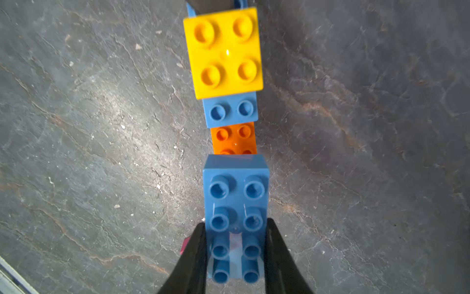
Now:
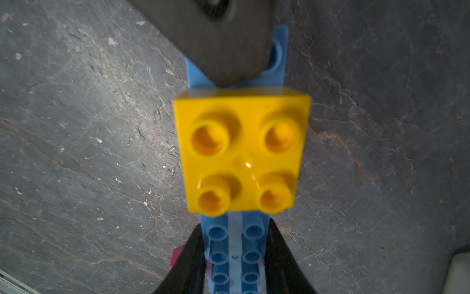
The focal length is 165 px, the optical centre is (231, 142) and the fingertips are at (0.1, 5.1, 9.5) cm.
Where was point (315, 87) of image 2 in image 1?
[293, 66]
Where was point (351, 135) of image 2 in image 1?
[332, 104]
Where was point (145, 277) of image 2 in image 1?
[155, 277]
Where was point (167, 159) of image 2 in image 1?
[177, 140]
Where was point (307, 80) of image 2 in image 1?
[286, 61]
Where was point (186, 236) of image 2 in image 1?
[195, 222]
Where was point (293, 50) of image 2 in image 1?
[270, 40]
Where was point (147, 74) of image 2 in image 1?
[162, 68]
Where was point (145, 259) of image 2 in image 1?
[157, 253]
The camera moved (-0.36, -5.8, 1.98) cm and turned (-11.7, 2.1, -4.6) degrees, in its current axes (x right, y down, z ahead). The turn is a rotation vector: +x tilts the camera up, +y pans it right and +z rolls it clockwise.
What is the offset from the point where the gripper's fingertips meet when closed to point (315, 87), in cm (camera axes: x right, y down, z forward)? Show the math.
Match in image 1: (293, 66)
Lens distortion: small
With the camera's turn undone = (293, 66) rotated by (11.7, -2.1, 4.6) degrees = (301, 28)
Disparity in y = 28 - 87 = -59 px
Pixels from centre = 28 - 142 = -114 px
Depth = (focal length * move down - pixels from centre * move ahead) / disparity = (165 * (-5.8) - (-114) * 1.98) / (-59) = (-957 - (-225.72)) / (-59) = -731.28 / (-59) = 12.4 cm
Right of the camera ~ 6.3 cm
Down from the camera ~ -3.9 cm
From the fingertips = (right, down, depth) - fingertips = (6.3, -3.9, 12.4) - (0.1, 5.1, 9.5) = (6.2, -9.0, 2.9) cm
Would closing now pinch that exact spot? no
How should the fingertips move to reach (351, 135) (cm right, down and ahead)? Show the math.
Match in image 1: (332, 104)
Lens distortion: small
With the camera's turn undone = (332, 104) rotated by (11.7, -2.1, 4.6) degrees = (334, 76)
Disparity in y = 76 - 135 = -59 px
Pixels from centre = 76 - 142 = -66 px
Depth = (focal length * move down - pixels from centre * move ahead) / disparity = (165 * (-5.8) - (-66) * 1.98) / (-59) = (-957 - (-130.68)) / (-59) = -826.32 / (-59) = 14.0 cm
Right of the camera = (x - centre x) * depth / focal length = (351 - 231) * 14.0 / 165 = 10.2 cm
Down from the camera = (y - centre y) * depth / focal length = (135 - 142) * 14.0 / 165 = -0.6 cm
From the fingertips = (right, down, depth) - fingertips = (10.2, -0.6, 14.0) - (0.1, 5.1, 9.5) = (10.1, -5.7, 4.5) cm
Would closing now pinch that exact spot? no
